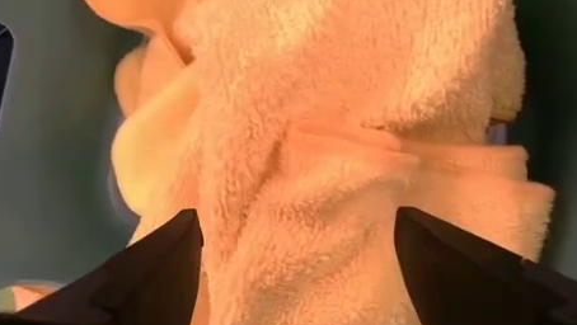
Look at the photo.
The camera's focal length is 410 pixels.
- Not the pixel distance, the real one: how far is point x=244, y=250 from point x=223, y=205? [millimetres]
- 16 millimeters
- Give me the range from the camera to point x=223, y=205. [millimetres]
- 127 millimeters
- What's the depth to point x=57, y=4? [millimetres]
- 205 millimeters
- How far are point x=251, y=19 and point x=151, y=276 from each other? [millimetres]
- 85 millimeters
